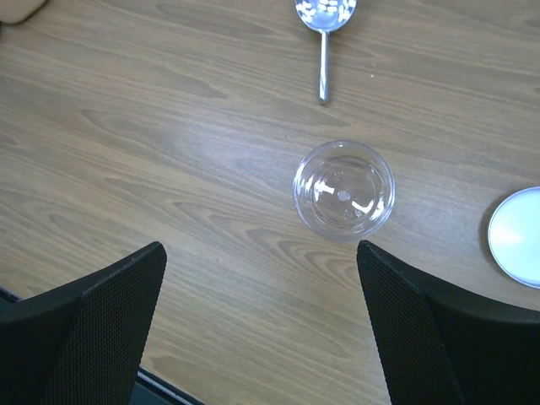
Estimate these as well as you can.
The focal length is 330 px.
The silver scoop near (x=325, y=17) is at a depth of 30.9 cm.
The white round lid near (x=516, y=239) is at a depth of 28.5 cm.
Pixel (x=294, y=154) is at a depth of 34.0 cm.
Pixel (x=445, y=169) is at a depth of 30.5 cm.
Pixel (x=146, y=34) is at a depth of 39.4 cm.
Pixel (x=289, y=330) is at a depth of 32.9 cm.
